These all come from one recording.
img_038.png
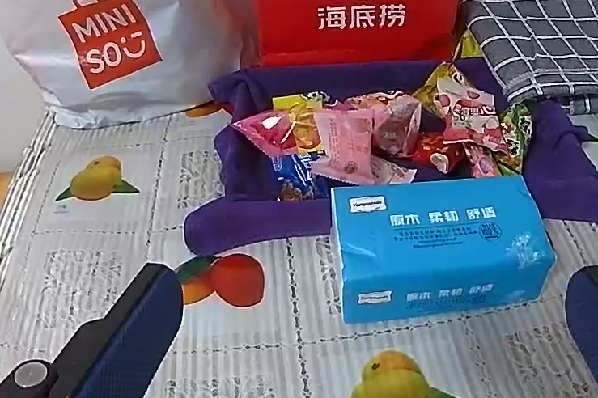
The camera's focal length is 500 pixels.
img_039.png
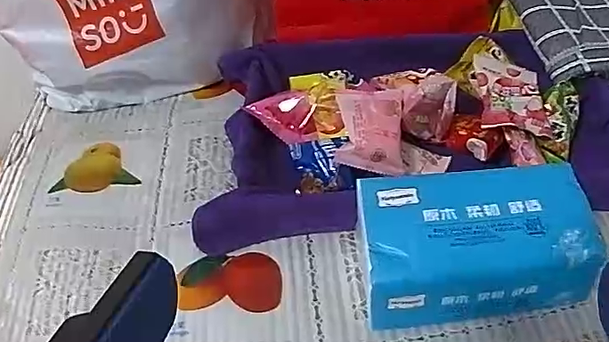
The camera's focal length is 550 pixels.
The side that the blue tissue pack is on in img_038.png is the right.
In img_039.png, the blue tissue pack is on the right.
